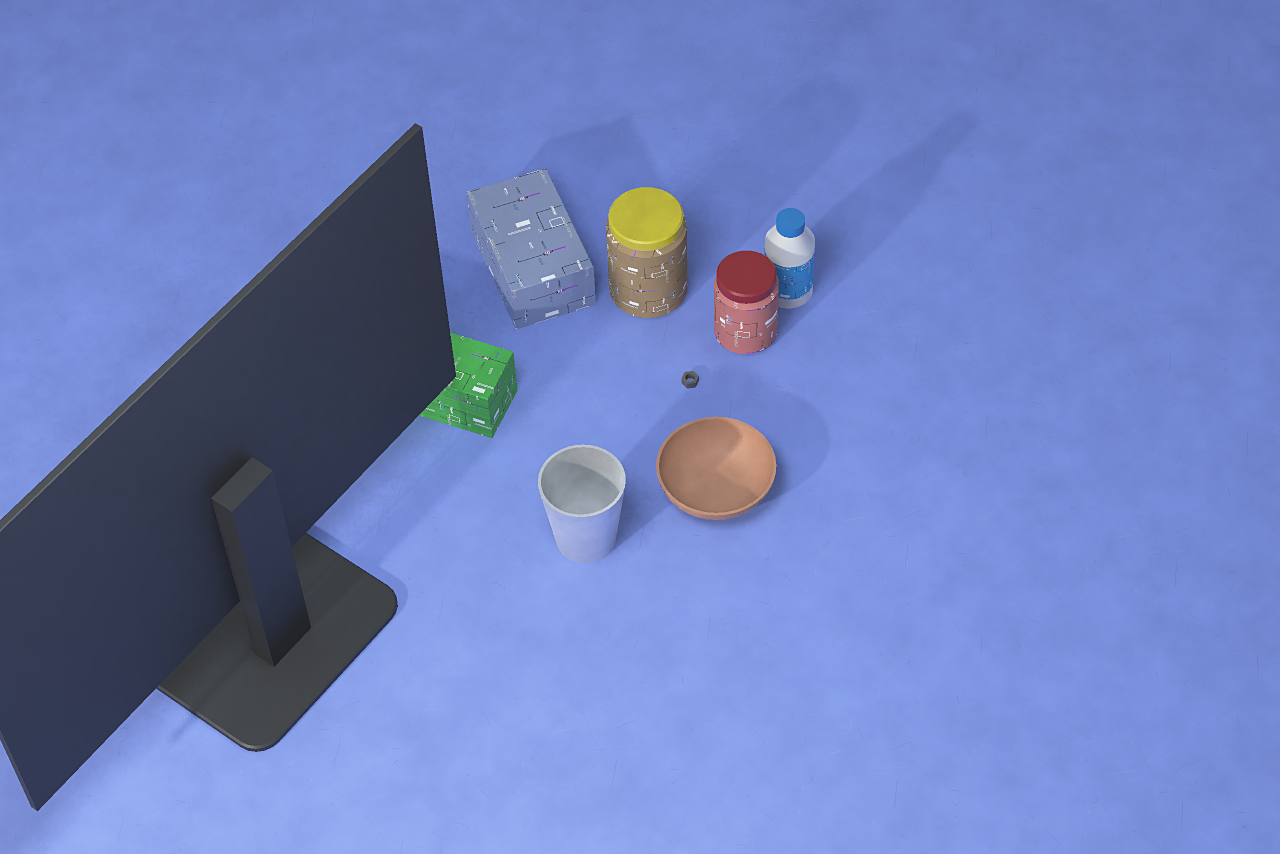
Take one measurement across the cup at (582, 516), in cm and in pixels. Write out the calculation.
Physical size ≈ 11.8 cm
Edge pixels: (582, 445), (582, 562)
Size in pixels = 562 − 445 = 117 px
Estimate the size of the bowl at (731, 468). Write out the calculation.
Physical size ≈ 12.0 cm
Edge pixels: (656, 468), (775, 468)
Size in pixels = 775 − 656 = 119 px
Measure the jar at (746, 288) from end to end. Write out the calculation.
Physical size ≈ 11.1 cm
Edge pixels: (746, 250), (746, 353)
Size in pixels = 353 − 250 = 103 px
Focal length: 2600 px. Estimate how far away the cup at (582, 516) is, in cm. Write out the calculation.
Distance = focal length × physical size ÷ size in pixels = 2600 × 11.8 ÷ 117 = 262.2 cm
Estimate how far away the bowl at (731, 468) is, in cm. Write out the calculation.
Distance = focal length × physical size ÷ size in pixels = 2600 × 12.0 ÷ 119 = 262.2 cm
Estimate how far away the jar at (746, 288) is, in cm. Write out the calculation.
Distance = focal length × physical size ÷ size in pixels = 2600 × 11.1 ÷ 103 = 280.2 cm
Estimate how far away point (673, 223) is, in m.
2.68
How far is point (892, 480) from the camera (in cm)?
264.2
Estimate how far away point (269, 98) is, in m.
2.97
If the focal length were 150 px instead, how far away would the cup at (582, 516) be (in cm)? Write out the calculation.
Distance = focal length × physical size ÷ size in pixels = 150 × 11.8 ÷ 117 = 15.1 cm
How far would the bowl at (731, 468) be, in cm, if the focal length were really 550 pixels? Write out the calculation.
Distance = focal length × physical size ÷ size in pixels = 550 × 12.0 ÷ 119 = 55.5 cm
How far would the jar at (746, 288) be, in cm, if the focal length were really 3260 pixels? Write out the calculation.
Distance = focal length × physical size ÷ size in pixels = 3260 × 11.1 ÷ 103 = 351.3 cm
